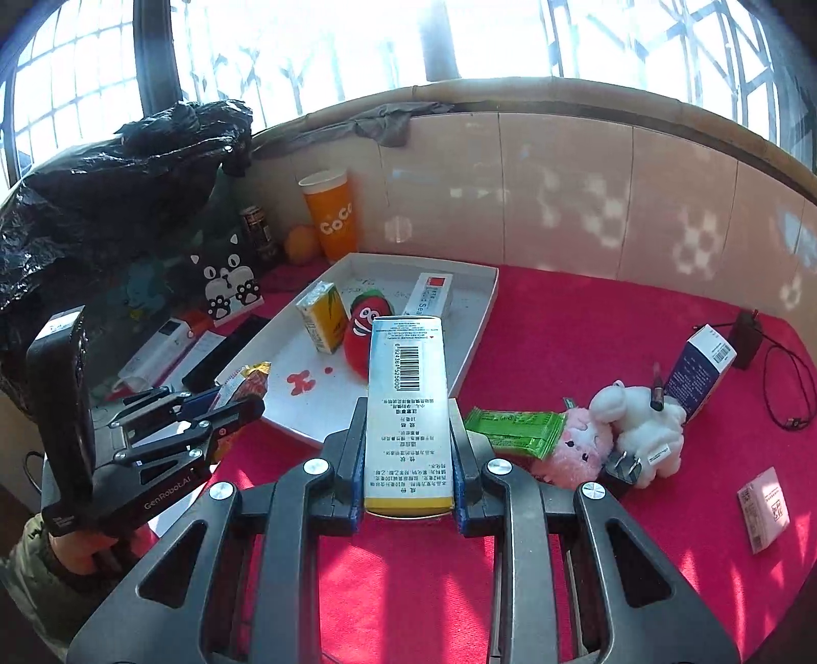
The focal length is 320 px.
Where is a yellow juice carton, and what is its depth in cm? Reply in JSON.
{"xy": [321, 310], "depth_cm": 35.0}
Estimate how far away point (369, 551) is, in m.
0.202
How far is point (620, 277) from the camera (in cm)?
41.8
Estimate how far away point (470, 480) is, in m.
0.072
